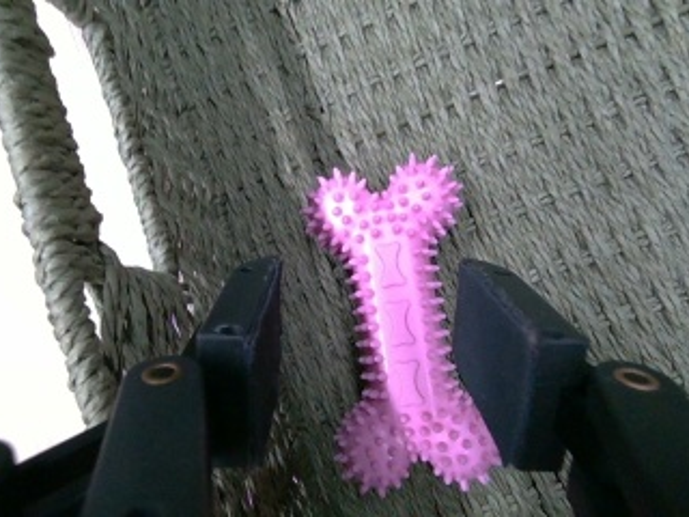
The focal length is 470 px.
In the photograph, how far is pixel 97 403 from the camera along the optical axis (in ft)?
0.231

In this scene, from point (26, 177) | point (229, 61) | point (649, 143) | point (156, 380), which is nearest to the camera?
point (156, 380)

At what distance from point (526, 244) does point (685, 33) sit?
0.102m

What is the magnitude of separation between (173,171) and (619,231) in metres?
0.168

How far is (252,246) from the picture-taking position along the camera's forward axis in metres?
0.202

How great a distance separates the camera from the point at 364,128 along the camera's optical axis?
7.84 inches

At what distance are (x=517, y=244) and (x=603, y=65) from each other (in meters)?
0.079

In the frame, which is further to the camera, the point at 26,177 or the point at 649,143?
the point at 649,143

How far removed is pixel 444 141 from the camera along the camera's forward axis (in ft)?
0.640

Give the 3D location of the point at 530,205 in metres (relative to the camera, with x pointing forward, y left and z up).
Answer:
(0.189, -0.074, 0.021)

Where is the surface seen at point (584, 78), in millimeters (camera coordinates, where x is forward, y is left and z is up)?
(190, -96, 72)

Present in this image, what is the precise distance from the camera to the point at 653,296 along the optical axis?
183mm

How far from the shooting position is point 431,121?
19.7cm

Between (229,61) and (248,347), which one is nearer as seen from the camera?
(248,347)

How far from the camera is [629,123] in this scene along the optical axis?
0.187 metres

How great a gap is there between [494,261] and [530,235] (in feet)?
0.057

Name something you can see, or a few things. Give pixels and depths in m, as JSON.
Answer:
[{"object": "pink spiked bone toy", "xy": [401, 328], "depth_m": 0.162}]

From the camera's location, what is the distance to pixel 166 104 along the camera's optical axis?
0.609ft
